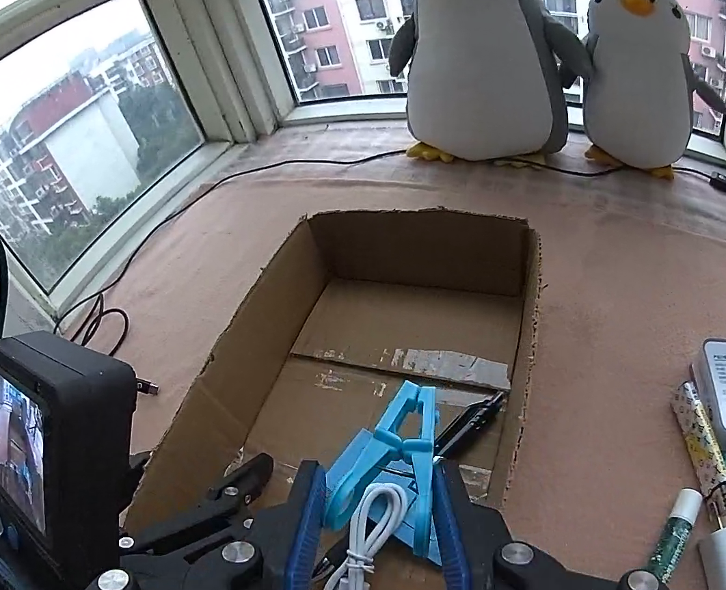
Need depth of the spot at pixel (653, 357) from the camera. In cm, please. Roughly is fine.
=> It's about 23 centimeters away.
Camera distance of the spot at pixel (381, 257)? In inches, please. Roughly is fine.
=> Roughly 12 inches.
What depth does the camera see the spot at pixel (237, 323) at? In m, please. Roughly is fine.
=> Roughly 0.25 meters.
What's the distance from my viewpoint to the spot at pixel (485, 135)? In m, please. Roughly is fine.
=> The depth is 0.41 meters.
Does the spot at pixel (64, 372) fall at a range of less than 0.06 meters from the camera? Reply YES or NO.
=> NO
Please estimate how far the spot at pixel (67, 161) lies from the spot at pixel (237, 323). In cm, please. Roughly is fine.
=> My estimate is 42 centimeters.
